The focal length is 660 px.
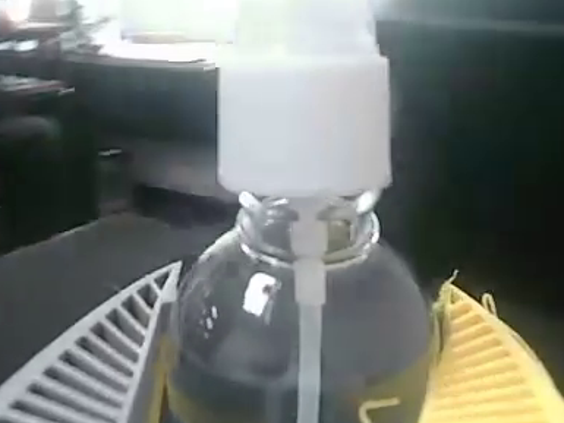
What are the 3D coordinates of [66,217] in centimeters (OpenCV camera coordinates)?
(-64.7, 1.7, 199.8)

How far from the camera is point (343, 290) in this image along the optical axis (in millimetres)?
101

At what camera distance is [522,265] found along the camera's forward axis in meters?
0.624

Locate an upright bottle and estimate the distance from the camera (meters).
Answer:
(257,352), 0.103 meters

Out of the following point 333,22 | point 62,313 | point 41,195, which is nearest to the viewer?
point 333,22

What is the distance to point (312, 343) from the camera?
0.101m

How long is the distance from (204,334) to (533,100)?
0.527 m

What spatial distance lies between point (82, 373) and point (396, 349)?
0.151 ft

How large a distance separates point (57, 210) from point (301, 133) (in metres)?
2.000

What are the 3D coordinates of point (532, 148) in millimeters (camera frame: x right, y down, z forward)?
(218, -55, 582)

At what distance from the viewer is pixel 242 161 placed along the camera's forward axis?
9.7cm

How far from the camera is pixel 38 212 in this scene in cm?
195.7

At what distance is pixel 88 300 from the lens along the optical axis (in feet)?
1.516

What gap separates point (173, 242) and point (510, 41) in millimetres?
334

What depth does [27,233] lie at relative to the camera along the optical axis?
1962 millimetres

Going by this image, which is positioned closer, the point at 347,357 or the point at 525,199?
the point at 347,357

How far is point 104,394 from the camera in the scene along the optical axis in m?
0.093
